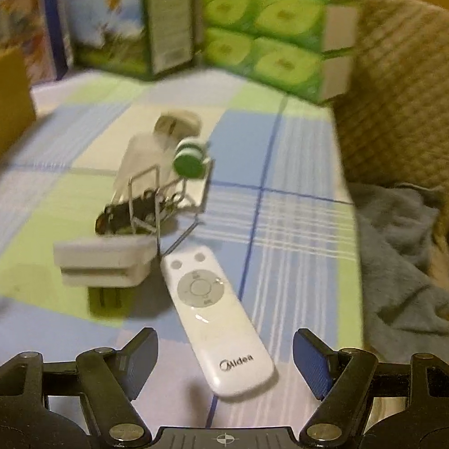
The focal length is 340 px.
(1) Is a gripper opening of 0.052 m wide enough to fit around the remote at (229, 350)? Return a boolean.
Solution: true
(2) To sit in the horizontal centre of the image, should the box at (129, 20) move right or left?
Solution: right
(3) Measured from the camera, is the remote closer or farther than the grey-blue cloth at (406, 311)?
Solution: closer
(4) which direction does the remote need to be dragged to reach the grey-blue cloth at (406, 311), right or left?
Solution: right
